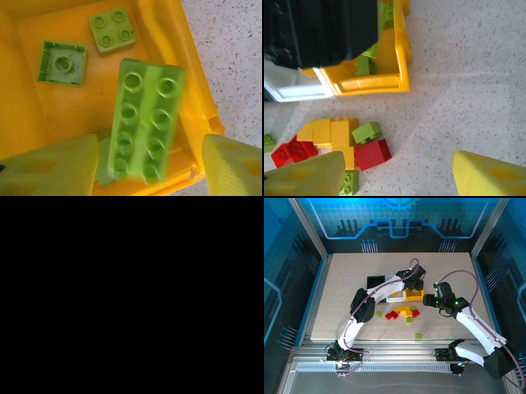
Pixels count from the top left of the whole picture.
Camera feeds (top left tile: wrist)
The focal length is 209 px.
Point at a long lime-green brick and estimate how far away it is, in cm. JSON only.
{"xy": [145, 124], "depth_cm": 9.6}
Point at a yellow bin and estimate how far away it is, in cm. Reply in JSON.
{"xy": [2, 90], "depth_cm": 12.0}
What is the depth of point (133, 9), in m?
0.184
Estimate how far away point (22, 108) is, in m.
0.136
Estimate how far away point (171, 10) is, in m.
0.120
